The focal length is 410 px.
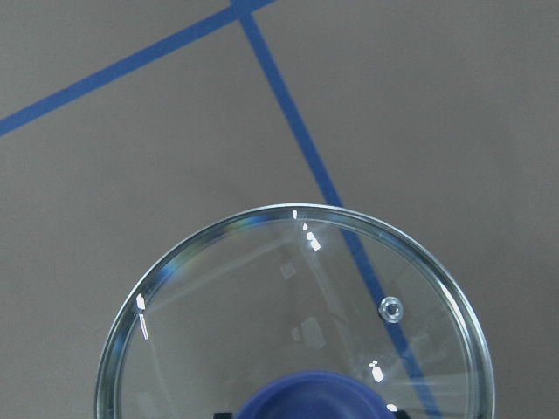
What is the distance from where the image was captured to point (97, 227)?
286mm

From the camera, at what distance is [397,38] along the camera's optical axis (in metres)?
0.27

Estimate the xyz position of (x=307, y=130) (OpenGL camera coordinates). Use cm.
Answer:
(1.9, 5.6, -28.0)

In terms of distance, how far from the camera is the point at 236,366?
0.27 meters

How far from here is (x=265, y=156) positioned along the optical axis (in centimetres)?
28.2

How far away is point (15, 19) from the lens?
272 millimetres

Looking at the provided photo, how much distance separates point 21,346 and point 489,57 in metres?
0.39

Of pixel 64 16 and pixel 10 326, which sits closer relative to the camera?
pixel 64 16

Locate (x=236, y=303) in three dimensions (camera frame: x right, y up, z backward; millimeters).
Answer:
(-29, -62, -274)

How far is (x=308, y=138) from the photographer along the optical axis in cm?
28.1

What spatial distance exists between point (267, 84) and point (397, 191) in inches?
4.60

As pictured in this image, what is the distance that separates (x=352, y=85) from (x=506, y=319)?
200 mm

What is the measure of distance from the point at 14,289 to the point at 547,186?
386 mm

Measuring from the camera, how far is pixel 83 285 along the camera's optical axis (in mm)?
291

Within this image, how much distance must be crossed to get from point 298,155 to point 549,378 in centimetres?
24.6

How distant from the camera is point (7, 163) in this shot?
0.924ft

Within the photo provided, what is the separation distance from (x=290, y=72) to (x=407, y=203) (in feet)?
0.40

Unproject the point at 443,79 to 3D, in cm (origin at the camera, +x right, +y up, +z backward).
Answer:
(11.2, 9.0, -27.6)

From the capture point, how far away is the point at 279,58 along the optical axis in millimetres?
275
